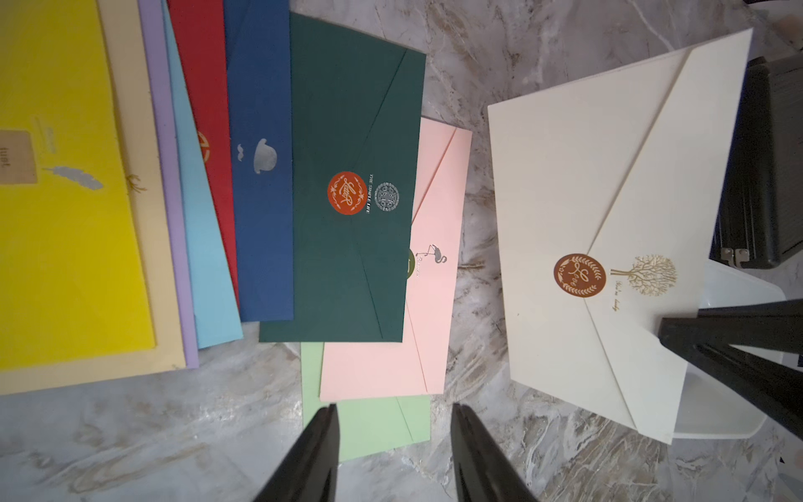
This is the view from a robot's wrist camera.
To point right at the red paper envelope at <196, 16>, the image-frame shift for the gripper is up.
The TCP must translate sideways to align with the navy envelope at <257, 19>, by 95 millimetres left.
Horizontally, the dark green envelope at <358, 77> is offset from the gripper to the left.
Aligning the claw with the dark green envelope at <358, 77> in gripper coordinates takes 30 millimetres left and 107 millimetres up.
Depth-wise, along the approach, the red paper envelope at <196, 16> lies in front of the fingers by 163 millimetres.
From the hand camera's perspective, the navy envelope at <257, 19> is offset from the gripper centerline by 138 millimetres up.
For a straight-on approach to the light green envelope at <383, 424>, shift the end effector 12 millimetres left and 141 millimetres down.
